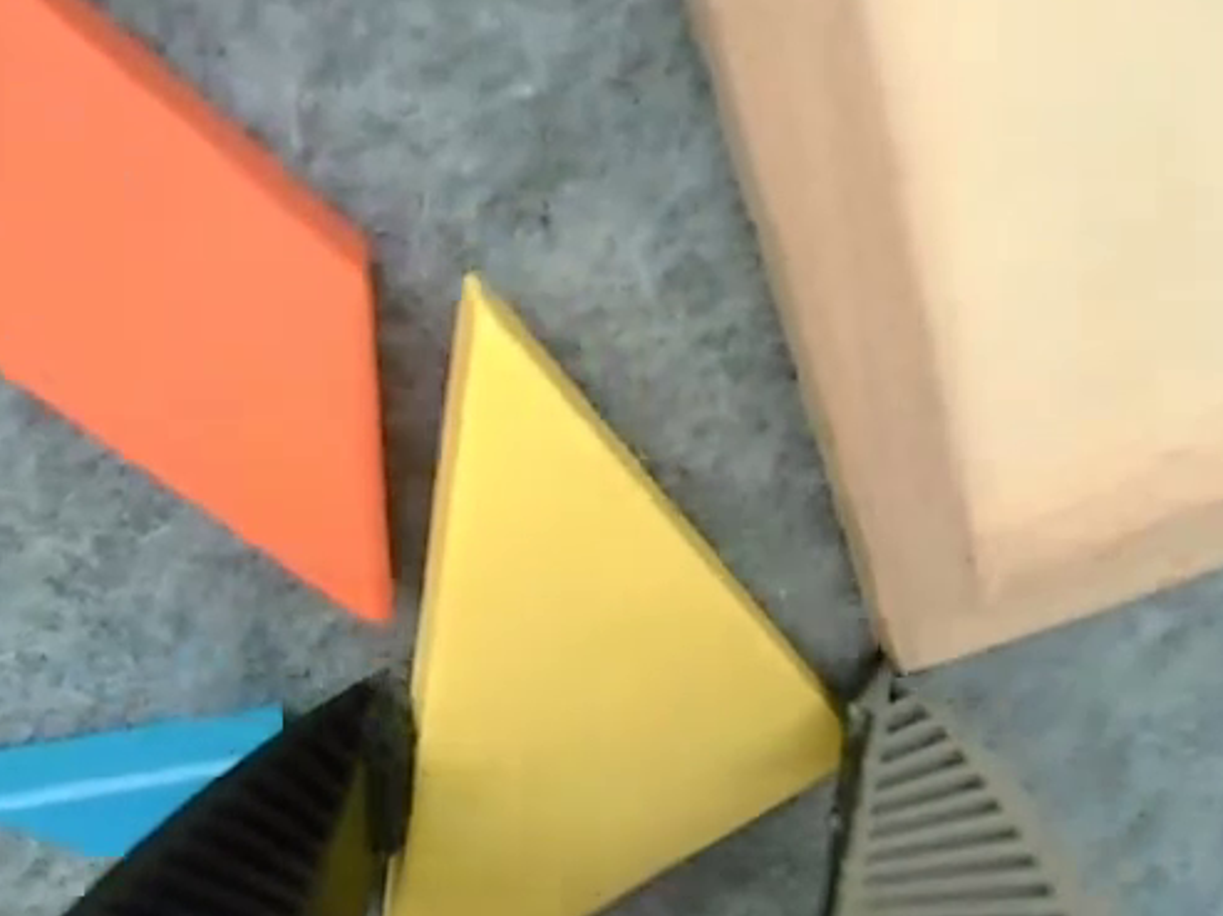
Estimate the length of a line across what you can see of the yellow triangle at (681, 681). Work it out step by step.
Real size ≈ 4.3 cm
Edge pixels: (416, 651), (833, 699)
Size in the image = √((833 - 416)² + (699 - 651)²) = 420 px
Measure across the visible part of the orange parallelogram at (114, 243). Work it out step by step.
Real size ≈ 2.5 cm
Edge pixels: (4, 374), (220, 118)
Size in the image = √((220 - 4)² + (374 - 118)²) = 335 px
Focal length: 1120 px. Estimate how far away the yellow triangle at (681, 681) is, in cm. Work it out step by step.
Depth = focal length × real size / size in the image = 1120 × 4.3 / 420 = 11.5 cm
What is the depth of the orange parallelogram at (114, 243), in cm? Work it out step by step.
Depth = focal length × real size / size in the image = 1120 × 2.5 / 335 = 8.4 cm
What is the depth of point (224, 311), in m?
0.083
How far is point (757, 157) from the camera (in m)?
0.081
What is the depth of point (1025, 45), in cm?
8.4
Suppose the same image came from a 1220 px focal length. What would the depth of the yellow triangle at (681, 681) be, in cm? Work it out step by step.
Depth = focal length × real size / size in the image = 1220 × 4.3 / 420 = 12.5 cm
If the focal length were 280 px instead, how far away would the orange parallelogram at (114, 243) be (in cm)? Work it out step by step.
Depth = focal length × real size / size in the image = 280 × 2.5 / 335 = 2.1 cm
